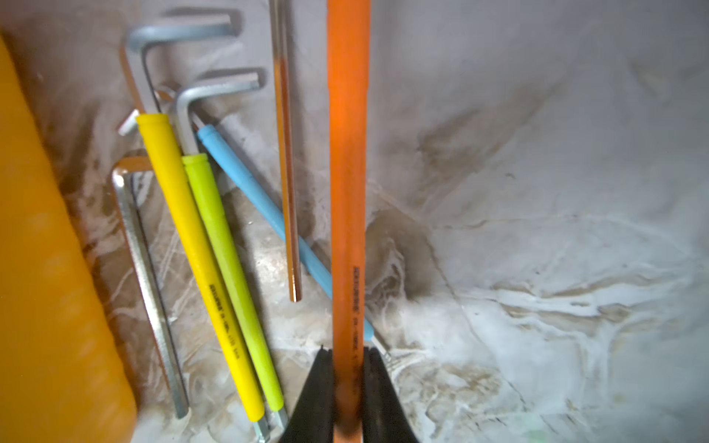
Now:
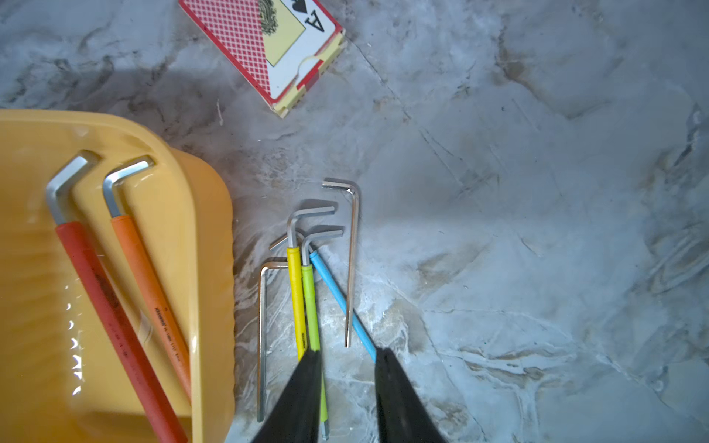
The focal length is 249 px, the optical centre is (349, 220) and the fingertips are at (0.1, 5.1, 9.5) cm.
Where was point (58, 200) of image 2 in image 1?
out of view
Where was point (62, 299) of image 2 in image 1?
out of view
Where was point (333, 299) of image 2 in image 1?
[263, 221]
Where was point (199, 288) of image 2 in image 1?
out of view
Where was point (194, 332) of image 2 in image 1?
out of view
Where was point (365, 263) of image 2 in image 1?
[316, 145]
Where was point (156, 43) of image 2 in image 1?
out of view
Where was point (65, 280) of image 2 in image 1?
out of view
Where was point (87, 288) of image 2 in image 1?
out of view
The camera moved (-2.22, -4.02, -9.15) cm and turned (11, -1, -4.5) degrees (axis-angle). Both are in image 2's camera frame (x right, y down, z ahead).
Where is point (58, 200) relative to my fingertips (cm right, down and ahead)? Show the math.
Same point in image 1: out of view, so can't triangulate
Depth by eye ≈ 18.4 cm
Right of the camera ≈ -21.7 cm
Down from the camera ≈ -1.4 cm
From the fingertips = (right, down, depth) - fingertips = (-21.7, -1.4, 18.4) - (0.1, 5.1, 9.5) = (-21.8, -6.5, 8.9) cm
Between the fingers? no
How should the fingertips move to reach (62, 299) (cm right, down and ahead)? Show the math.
Same point in image 1: out of view, so can't triangulate
Depth by eye ≈ 19.7 cm
Right of the camera ≈ -22.9 cm
Down from the camera ≈ 5.9 cm
From the fingertips = (right, down, depth) - fingertips = (-22.9, 5.9, 19.7) - (0.1, 5.1, 9.5) = (-23.0, 0.8, 10.2) cm
Between the fingers? no
